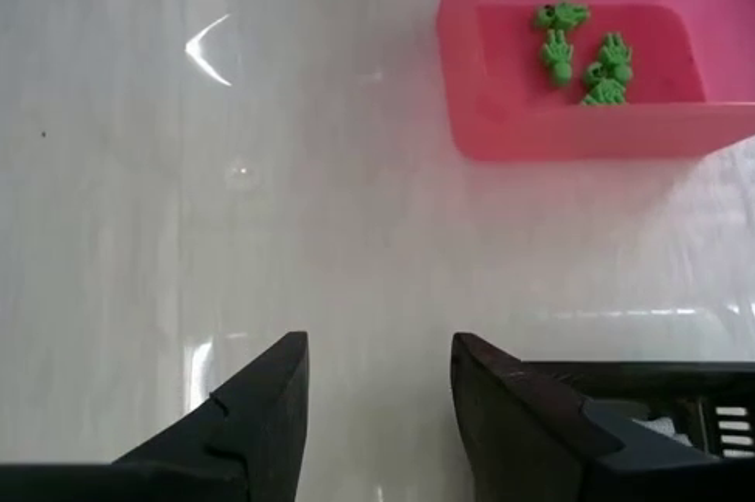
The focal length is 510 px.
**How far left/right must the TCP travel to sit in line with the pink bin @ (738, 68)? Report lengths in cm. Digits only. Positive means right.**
21.9

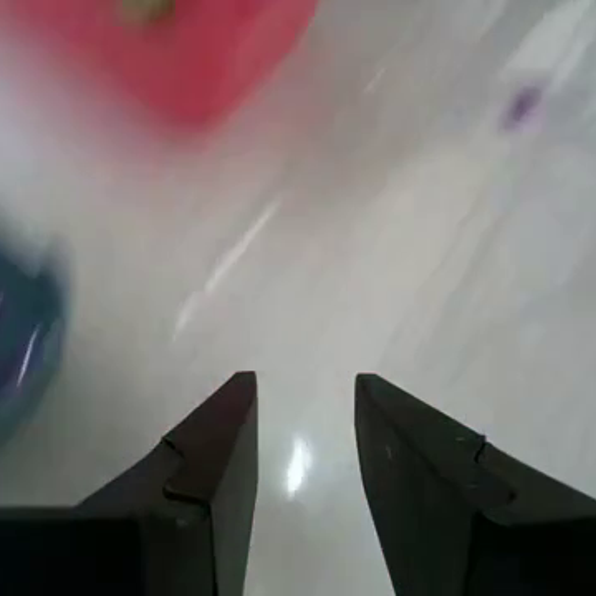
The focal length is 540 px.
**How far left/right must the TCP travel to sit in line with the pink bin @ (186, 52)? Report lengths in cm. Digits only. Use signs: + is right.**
-4.7

